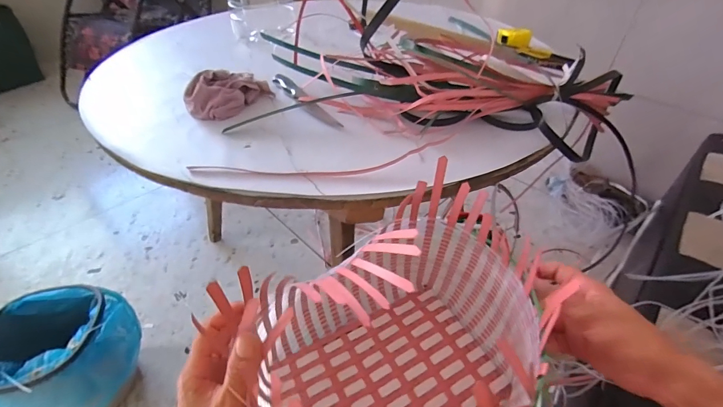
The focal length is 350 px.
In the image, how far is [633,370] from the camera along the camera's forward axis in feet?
0.935

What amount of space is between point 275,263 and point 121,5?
2.171 metres

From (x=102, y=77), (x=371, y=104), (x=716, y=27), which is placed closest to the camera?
(x=371, y=104)

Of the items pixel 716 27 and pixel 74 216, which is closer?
pixel 716 27

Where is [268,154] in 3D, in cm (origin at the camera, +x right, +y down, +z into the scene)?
(-14.4, -7.6, 54.0)

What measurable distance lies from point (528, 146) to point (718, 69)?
1187 millimetres

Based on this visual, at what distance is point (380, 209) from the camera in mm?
485

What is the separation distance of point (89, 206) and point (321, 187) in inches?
53.15

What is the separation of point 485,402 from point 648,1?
1.471m

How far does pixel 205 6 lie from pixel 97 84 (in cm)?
174.4

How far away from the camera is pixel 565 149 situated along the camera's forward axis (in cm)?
59.0

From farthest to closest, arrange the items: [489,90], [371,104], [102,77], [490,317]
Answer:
[102,77], [371,104], [489,90], [490,317]

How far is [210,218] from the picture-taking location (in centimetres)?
116.2

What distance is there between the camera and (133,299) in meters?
1.047

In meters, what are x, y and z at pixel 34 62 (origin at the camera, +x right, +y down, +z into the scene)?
(-1.936, -0.836, 2.072)

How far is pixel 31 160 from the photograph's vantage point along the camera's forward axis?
1510 mm

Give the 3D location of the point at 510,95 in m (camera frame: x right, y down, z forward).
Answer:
(0.246, -0.179, 0.579)

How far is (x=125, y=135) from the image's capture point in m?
0.562

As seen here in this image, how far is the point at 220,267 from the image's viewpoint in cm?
114.3

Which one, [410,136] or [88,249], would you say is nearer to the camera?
[410,136]

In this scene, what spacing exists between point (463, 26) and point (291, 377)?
3.243 feet

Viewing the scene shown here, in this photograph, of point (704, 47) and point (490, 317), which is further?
point (704, 47)

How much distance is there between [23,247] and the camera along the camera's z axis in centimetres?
123.3
